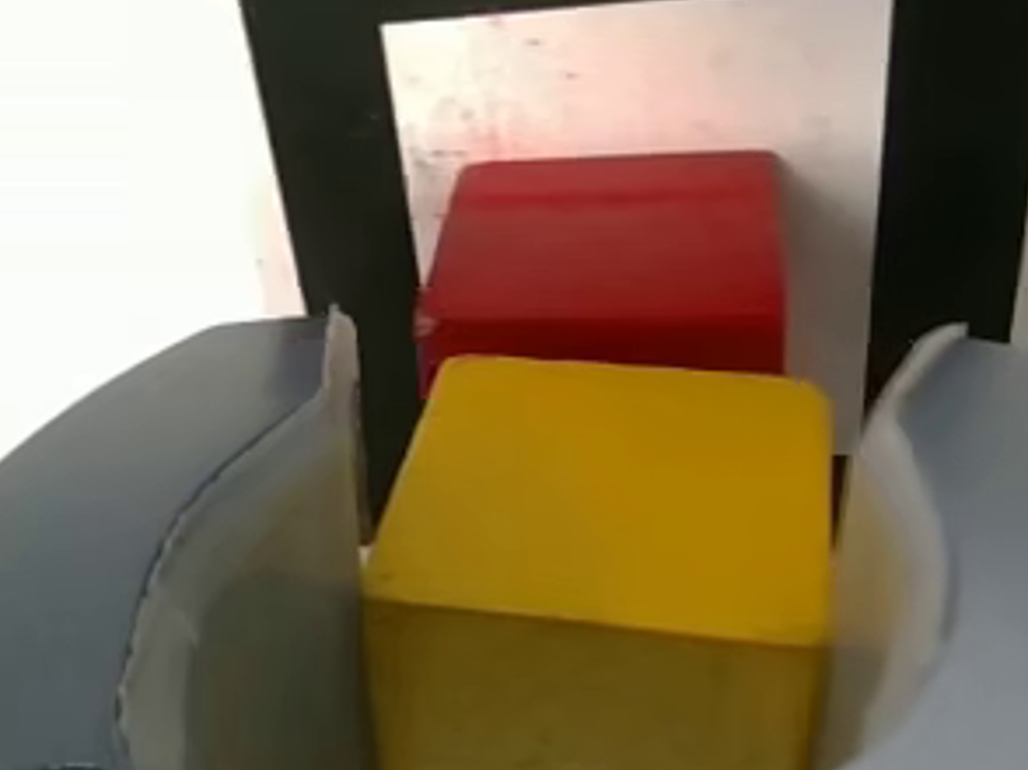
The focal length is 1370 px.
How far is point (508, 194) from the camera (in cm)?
17.5
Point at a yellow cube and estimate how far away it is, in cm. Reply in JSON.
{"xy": [617, 561], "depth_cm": 11.8}
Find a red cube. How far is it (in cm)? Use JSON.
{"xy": [603, 260], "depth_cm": 15.9}
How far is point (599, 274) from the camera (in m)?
0.16
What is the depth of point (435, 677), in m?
0.12
